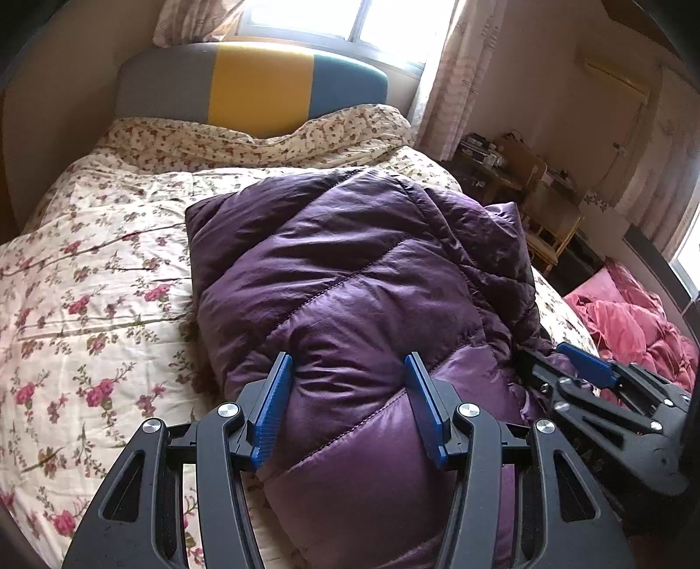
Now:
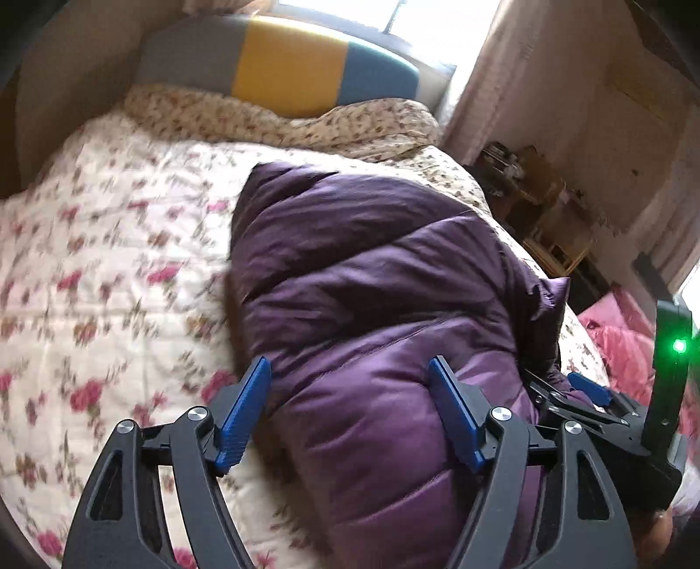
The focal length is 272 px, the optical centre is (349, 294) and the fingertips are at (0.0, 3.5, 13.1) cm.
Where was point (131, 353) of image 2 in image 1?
[135, 356]
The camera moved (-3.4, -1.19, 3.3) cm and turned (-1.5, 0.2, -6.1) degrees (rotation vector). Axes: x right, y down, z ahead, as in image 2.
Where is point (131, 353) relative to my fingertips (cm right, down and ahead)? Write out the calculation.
In image 1: (135, 356)
Lens distortion: too large to triangulate
Estimated depth ~ 13.0 cm
Right of the camera ~ -14.1 cm
Down from the camera ~ 3.8 cm
From the fingertips = (right, down, depth) - fingertips = (-14.1, 3.8, 13.0) - (0.0, 3.5, 13.1) = (-14.1, 0.3, -0.1) cm
Would the fingertips close on that exact spot? no
